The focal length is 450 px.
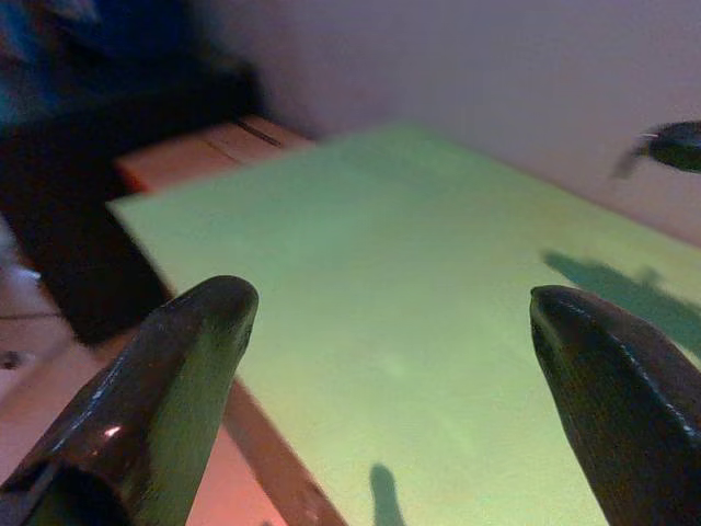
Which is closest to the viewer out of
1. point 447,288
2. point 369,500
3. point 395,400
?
point 369,500

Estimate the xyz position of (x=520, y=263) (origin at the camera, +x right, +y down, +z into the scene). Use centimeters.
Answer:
(16.4, -0.1, 44.2)

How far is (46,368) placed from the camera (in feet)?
3.05

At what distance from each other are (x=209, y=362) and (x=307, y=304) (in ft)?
1.01

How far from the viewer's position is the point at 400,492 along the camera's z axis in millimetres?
270

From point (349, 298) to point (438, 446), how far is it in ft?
0.48

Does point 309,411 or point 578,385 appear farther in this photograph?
point 309,411

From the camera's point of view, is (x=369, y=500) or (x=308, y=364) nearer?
(x=369, y=500)

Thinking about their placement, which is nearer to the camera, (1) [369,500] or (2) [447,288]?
(1) [369,500]

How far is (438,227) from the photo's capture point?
480 mm

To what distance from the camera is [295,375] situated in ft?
1.08

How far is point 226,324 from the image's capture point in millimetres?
84

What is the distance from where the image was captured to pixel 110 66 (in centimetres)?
86.0

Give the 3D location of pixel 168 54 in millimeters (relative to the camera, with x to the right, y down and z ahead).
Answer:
(-386, -436, 913)

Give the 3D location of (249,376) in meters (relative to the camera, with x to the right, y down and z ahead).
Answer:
(-0.077, 0.081, 0.325)

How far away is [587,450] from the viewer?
0.254 feet

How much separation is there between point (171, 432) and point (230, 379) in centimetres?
2.9

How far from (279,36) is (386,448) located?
76.2cm

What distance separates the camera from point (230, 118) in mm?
900

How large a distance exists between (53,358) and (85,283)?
0.22m

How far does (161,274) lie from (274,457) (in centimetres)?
19.6

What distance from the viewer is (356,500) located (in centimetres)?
26.5

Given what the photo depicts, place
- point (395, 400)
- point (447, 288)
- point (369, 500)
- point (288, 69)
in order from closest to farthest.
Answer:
1. point (369, 500)
2. point (395, 400)
3. point (447, 288)
4. point (288, 69)
